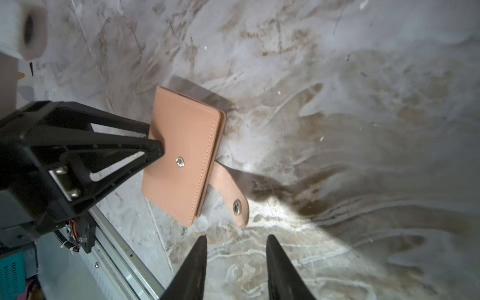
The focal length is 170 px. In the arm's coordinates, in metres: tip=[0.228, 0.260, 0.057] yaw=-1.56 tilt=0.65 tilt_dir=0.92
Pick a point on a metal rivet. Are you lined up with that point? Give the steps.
Metal rivet: at (237, 205)
Where the gripper would land, going straight down: (265, 215)
Error right in the picture ≈ -0.018 m
Error up in the picture ≈ 0.008 m
Picture right, in the arm's axes = (cos(yaw), sin(yaw)) = (cos(-1.56), sin(-1.56)) = (0.011, -1.000)
Picture up, in the arm's axes = (-sin(yaw), cos(yaw)) = (1.000, 0.011)
Move = error right * picture right + error up * picture up = -0.018 * (0.011, -1.000) + 0.008 * (1.000, 0.011) = (0.008, 0.018) m
New position = tip + move = (0.228, 0.260) + (0.008, 0.018) = (0.236, 0.278) m
Length of the move = sqrt(0.008^2 + 0.018^2) = 0.01970 m
Lined up (within 0.02 m)? 0.01970 < 0.02, so yes
